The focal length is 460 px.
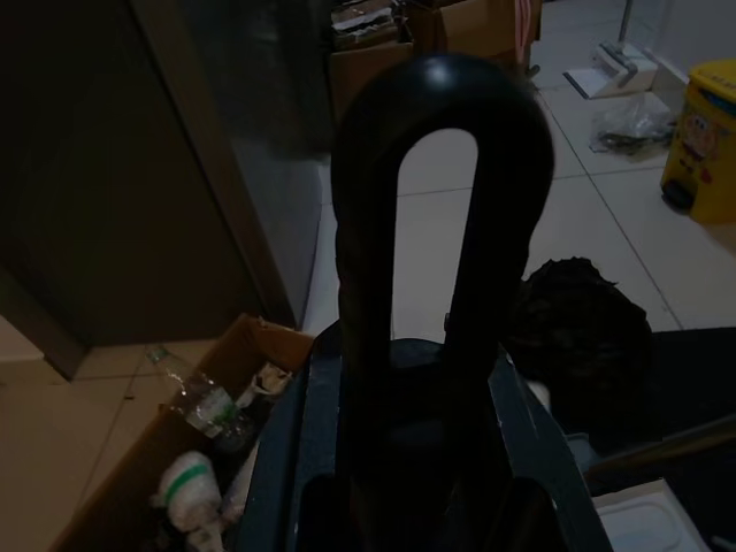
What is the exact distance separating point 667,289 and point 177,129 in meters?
0.851

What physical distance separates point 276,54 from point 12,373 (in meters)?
0.777

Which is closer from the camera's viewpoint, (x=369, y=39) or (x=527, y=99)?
(x=527, y=99)

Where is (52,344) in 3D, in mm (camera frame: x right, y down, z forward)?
(-584, 125, 834)

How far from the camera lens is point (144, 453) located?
55.4 cm

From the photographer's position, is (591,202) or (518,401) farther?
(591,202)

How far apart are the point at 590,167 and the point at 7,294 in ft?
4.073

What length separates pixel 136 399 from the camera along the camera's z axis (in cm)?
80.8

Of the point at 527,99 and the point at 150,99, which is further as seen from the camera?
the point at 150,99

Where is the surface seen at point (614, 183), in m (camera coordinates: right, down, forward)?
(0.568, -0.216, 1.053)

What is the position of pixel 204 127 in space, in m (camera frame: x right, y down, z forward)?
(-0.209, -0.189, 0.576)

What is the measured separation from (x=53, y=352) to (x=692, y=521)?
3.368 ft

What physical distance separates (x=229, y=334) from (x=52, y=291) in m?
0.378

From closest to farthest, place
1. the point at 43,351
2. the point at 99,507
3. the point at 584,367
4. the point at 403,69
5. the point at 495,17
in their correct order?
1. the point at 403,69
2. the point at 99,507
3. the point at 584,367
4. the point at 43,351
5. the point at 495,17

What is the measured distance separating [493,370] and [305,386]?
30mm

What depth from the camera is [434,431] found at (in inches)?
2.89

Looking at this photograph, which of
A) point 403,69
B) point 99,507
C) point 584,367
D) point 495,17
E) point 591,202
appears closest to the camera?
point 403,69

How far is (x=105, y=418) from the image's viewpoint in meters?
0.792

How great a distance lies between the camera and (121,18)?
19.31 inches

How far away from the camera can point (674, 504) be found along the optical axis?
0.563m

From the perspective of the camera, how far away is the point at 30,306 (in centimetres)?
80.2

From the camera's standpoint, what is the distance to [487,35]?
1252 mm

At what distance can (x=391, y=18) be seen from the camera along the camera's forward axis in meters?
1.179
